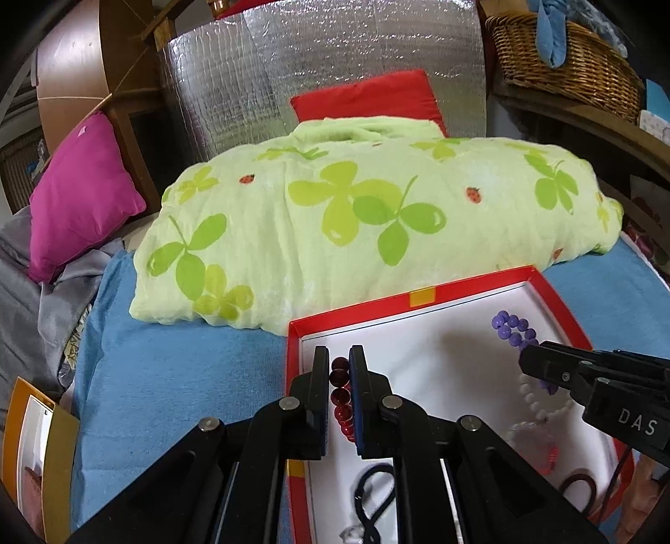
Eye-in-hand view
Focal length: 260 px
(1) The red-rimmed tray at (423, 297) — depth?
Solution: 22.9 centimeters.
(2) Which has the larger distance to the camera, pixel (422, 199) or pixel (469, 434)?
Solution: Pixel (422, 199).
(3) whether pixel (406, 111) is farther from the viewer than the blue bed at (176, 377)
Return a boolean.
Solution: True
(4) Distance to pixel (489, 91) exceeds distance to pixel (505, 264) by how much?
Solution: 32.9 centimeters.
(5) I need the actual distance from the blue bed at (176, 377) to the red-rimmed tray at (423, 297), not the on-screen one.
Solution: 28.1 centimeters.
(6) Checking: how far is pixel (344, 331) from my camera right now?
Solution: 24.1 centimeters.
